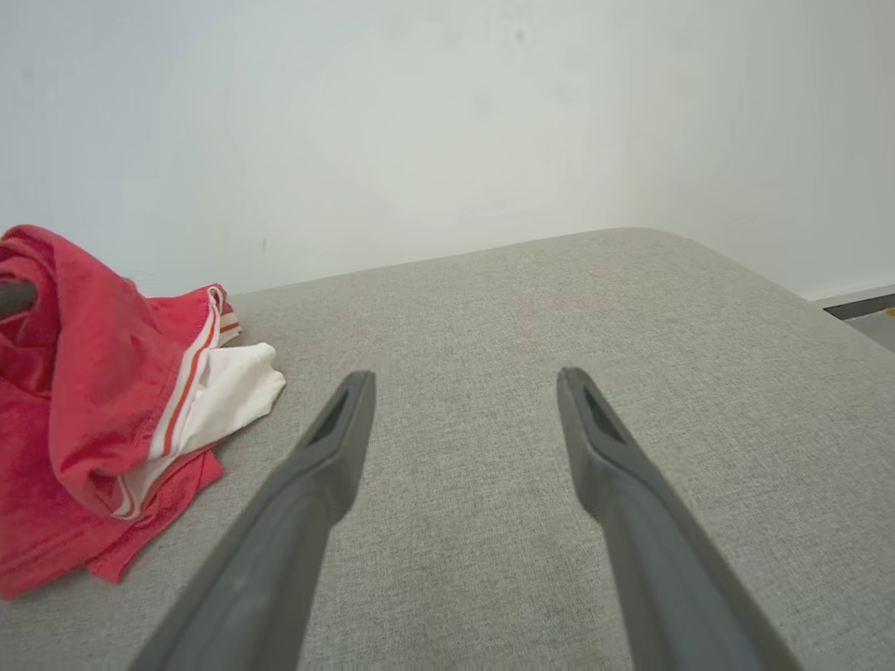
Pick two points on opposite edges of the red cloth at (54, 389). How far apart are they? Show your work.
Actual size ≈ 16.1 cm
Edges: (39, 584), (66, 240)
Size in pixels = sqrt((66 - 39)^2 + (584 - 240)^2) = 345 px
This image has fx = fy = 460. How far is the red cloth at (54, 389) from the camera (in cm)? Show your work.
Distance = focal length * actual size / size in pixels = 460 * 16.1 / 345 = 21.5 cm
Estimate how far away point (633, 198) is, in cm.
69.9
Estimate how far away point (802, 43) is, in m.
0.626
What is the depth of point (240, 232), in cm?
61.9
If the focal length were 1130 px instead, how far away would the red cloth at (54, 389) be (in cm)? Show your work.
Distance = focal length * actual size / size in pixels = 1130 * 16.1 / 345 = 52.7 cm
